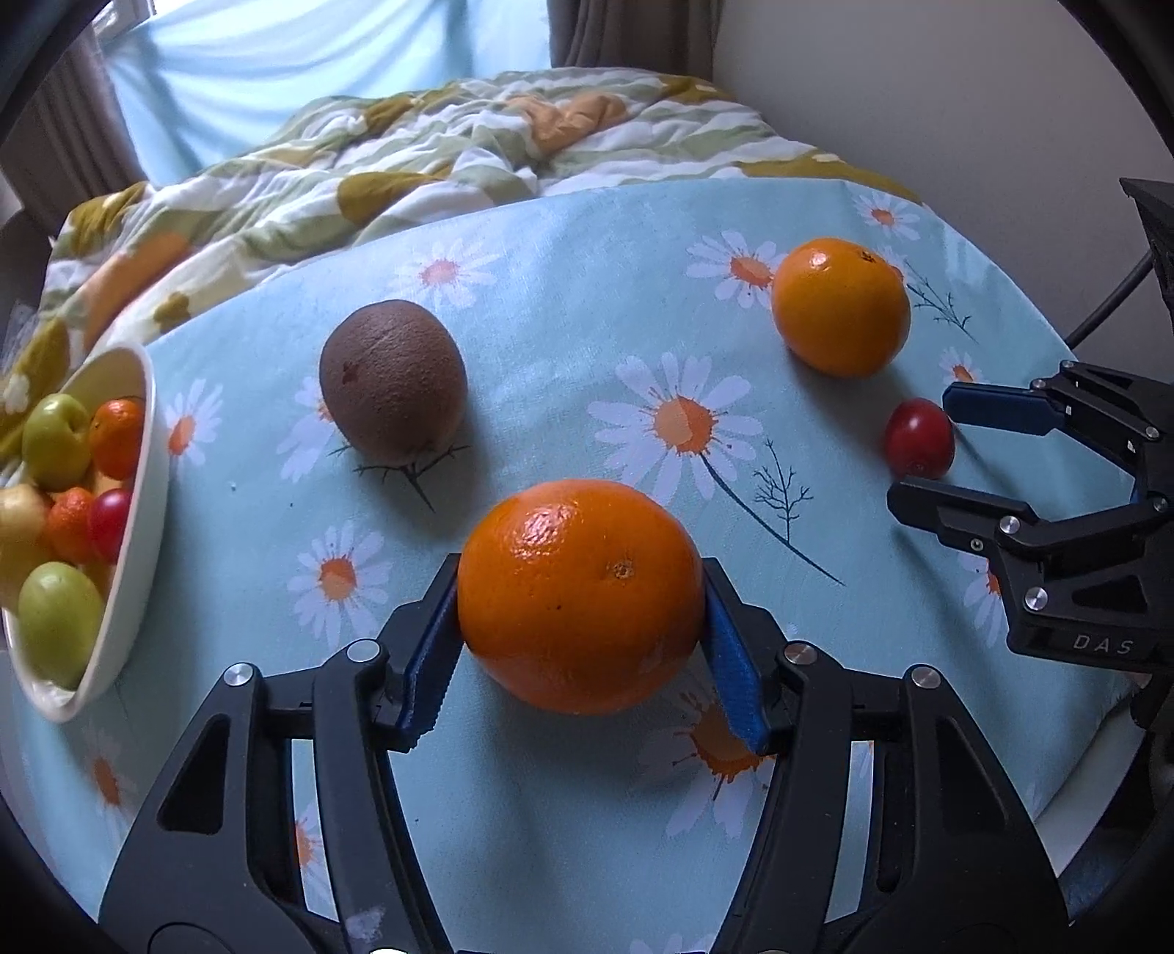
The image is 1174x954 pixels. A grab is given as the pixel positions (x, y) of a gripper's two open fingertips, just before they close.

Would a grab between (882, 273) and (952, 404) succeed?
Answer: No

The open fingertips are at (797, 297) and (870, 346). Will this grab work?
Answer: No

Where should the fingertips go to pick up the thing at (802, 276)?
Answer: [[750, 269], [914, 379]]

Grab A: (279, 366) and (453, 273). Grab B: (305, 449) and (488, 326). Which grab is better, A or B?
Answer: B

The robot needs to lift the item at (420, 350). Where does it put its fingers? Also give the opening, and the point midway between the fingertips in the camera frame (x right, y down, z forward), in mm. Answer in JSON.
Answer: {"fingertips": [[321, 451], [488, 347]], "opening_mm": 72, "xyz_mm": [-64, -18, 150]}

